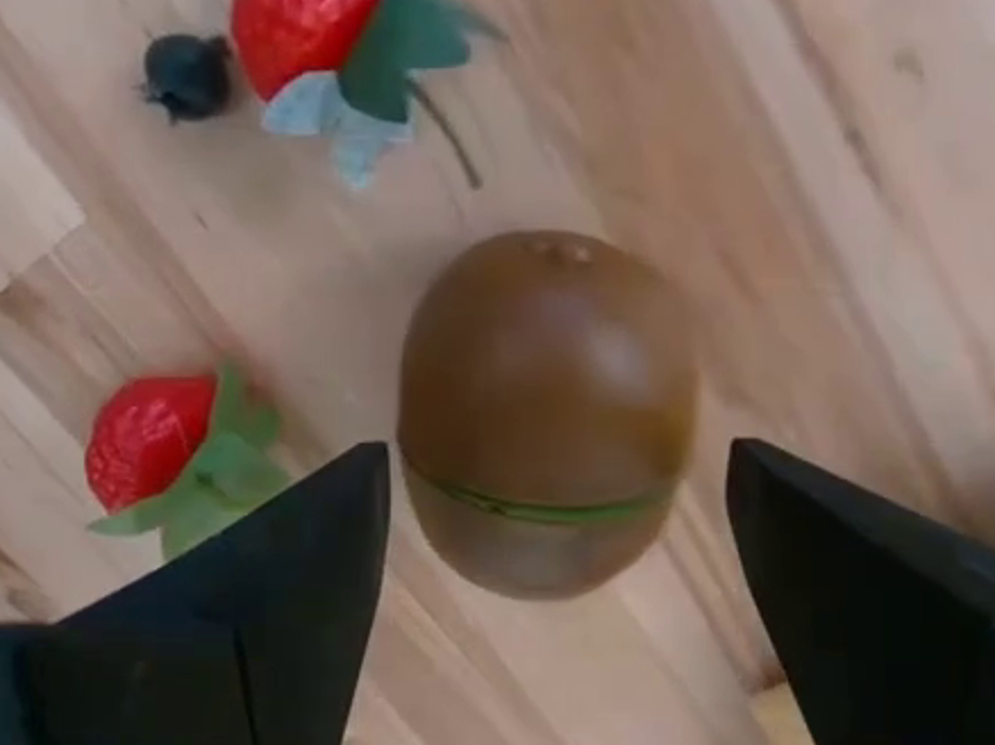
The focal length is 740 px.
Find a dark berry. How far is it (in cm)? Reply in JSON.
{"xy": [185, 73], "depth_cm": 12.9}
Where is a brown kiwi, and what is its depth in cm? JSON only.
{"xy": [548, 409], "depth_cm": 10.8}
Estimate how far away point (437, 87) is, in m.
0.14
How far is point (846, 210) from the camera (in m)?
0.14
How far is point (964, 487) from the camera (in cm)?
15.4
